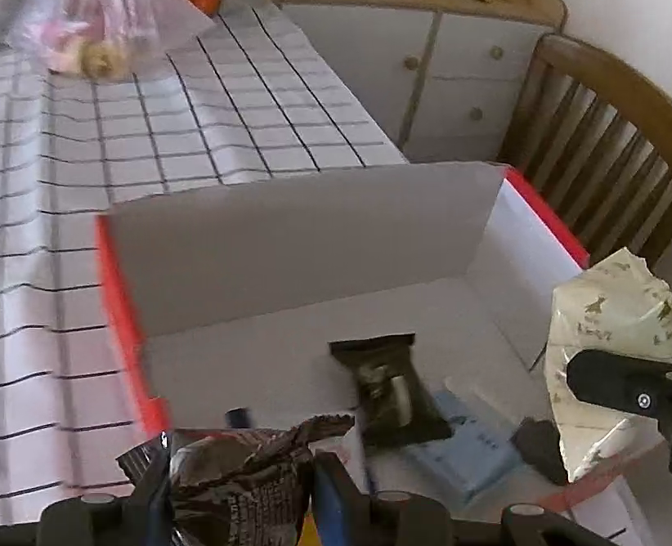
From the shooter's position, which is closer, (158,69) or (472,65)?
(158,69)

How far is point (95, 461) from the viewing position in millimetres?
308

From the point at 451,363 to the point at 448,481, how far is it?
0.105m

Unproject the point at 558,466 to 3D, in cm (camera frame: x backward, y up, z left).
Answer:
(-35.4, -11.7, -14.4)

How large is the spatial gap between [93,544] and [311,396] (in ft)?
0.979

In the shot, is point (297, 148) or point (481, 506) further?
point (297, 148)

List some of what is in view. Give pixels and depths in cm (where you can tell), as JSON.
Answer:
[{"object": "red-sided cardboard box", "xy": [136, 317]}, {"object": "pale blue packet", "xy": [468, 448], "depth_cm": 34.3}, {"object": "wooden chair", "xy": [618, 138], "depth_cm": 98.2}, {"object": "dark snack packet", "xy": [386, 388], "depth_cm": 35.0}, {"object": "crumpled black snack wrapper", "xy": [242, 514]}, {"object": "cluttered cabinet", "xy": [439, 23], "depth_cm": 96.1}]

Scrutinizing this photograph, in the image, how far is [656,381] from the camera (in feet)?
0.583

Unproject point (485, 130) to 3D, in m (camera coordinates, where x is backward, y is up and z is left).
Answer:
(-1.170, 0.283, -0.300)

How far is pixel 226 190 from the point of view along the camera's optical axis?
32.7 centimetres

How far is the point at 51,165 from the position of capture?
47.0 cm

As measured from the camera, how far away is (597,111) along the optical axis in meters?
1.007

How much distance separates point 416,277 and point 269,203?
0.495ft

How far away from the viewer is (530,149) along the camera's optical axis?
117.1 centimetres

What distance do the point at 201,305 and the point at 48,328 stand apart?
101 mm

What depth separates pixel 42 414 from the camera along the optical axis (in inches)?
12.27

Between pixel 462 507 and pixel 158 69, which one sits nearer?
pixel 462 507

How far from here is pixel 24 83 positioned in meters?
0.570
